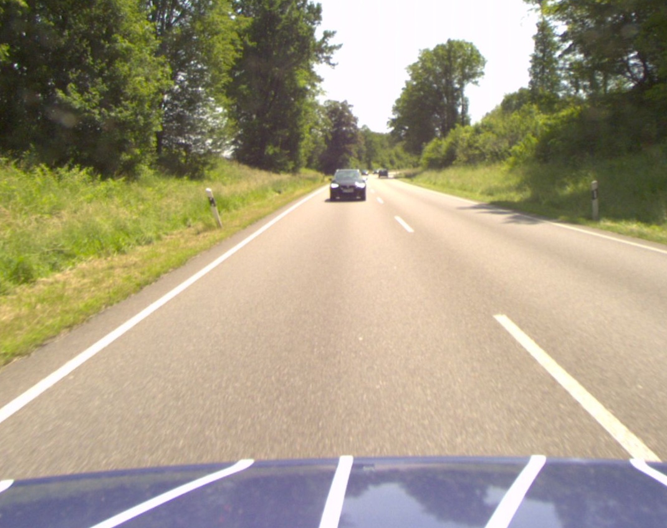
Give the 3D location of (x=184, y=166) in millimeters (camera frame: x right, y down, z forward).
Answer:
(-7888, -5253, 30030)

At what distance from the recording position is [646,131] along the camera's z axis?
31435 mm

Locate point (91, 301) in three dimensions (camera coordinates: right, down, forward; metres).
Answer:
(-3.09, 0.44, 7.52)

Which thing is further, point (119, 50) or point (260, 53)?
point (260, 53)

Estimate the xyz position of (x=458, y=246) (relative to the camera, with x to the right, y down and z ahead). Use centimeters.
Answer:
(257, -38, 1164)

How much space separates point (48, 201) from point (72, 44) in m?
6.56

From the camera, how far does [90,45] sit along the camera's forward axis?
61.5 feet

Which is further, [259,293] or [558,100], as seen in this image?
[558,100]

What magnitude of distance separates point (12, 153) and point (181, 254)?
1054 centimetres

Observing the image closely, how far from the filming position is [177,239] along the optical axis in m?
14.7

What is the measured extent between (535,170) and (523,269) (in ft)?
90.5

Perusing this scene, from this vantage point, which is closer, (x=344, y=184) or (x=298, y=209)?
(x=298, y=209)

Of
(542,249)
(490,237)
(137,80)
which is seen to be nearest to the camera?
(542,249)

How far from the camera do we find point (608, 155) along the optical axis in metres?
30.7

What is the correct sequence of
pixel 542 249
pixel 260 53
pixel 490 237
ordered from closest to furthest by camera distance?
pixel 542 249, pixel 490 237, pixel 260 53

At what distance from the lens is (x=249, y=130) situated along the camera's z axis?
57.8m

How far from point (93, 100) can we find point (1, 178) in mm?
7433

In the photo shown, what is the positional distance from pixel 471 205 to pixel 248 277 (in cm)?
1558

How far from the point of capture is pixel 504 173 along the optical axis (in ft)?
135

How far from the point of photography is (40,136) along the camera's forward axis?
20367 mm

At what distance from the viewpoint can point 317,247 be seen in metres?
12.1

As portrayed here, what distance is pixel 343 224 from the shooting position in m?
16.6

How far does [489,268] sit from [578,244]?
10.2 ft
